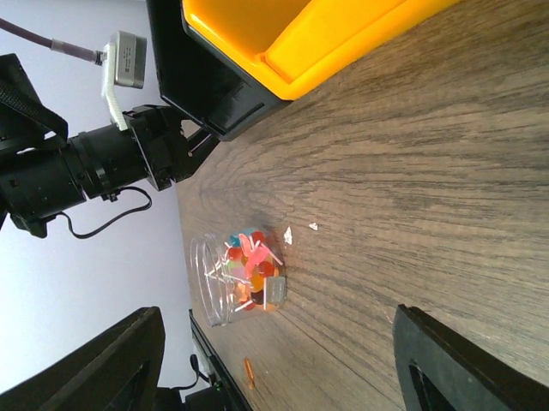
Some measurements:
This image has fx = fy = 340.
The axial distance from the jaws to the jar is 176 mm.
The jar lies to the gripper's left.
